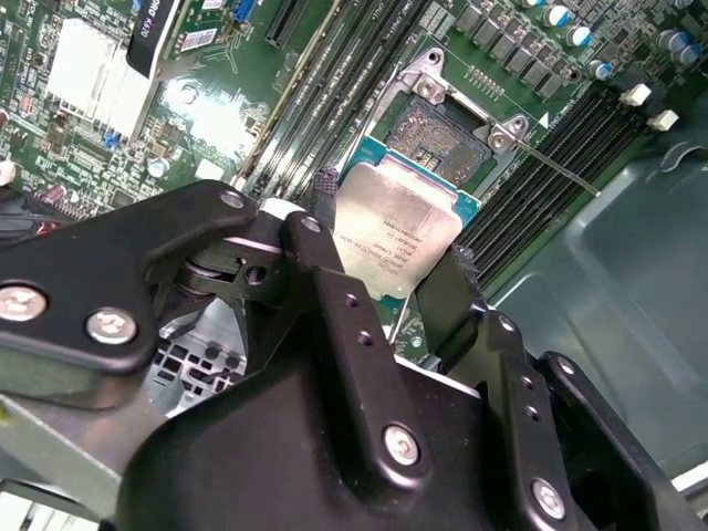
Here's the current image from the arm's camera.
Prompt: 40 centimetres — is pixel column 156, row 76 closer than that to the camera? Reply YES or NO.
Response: YES

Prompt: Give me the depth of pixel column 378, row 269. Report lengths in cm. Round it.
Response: approx. 15 centimetres

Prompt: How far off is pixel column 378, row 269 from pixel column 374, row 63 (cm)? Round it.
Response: approx. 12 centimetres

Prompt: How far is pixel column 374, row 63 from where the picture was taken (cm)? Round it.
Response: approx. 21 centimetres

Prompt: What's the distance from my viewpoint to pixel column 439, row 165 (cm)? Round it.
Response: approx. 23 centimetres

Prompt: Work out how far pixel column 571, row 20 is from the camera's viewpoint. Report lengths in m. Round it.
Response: approx. 0.20 metres

